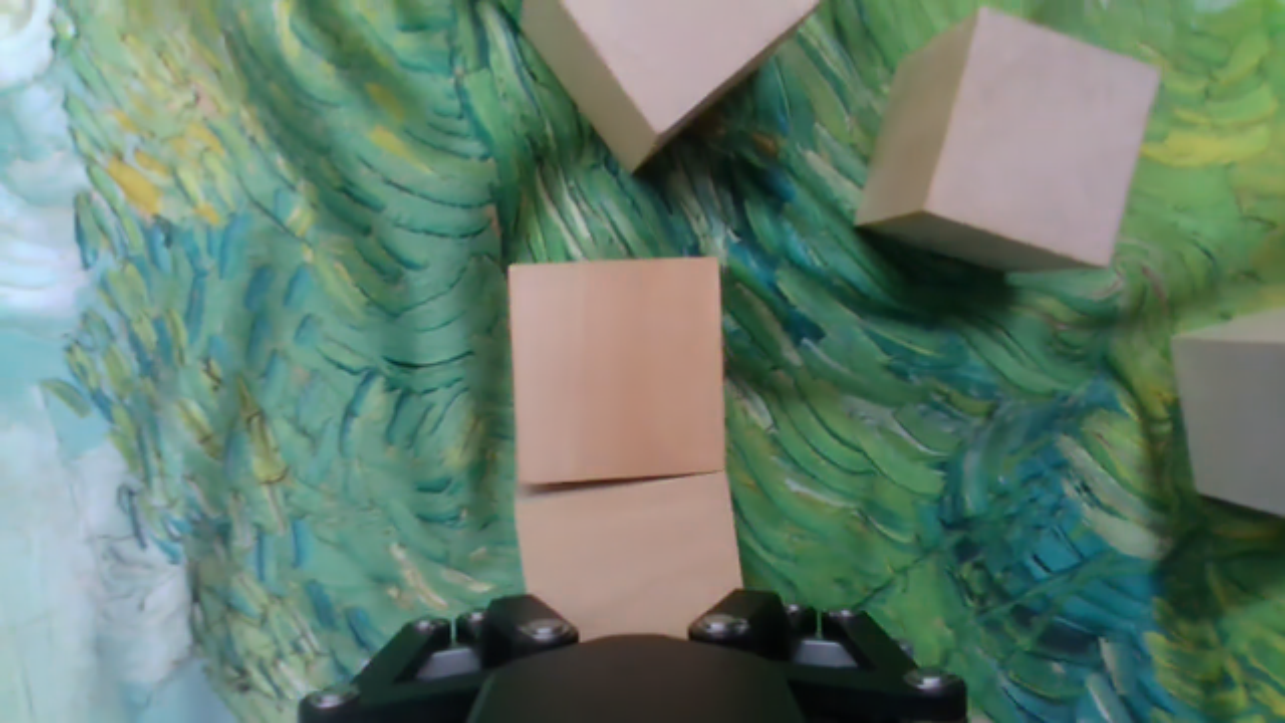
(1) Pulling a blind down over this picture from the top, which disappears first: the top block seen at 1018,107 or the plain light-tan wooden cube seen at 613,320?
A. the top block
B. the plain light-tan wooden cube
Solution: A
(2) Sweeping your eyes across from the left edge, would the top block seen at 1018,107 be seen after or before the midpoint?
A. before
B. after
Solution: B
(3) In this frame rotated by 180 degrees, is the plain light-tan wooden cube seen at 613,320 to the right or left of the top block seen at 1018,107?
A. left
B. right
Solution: B
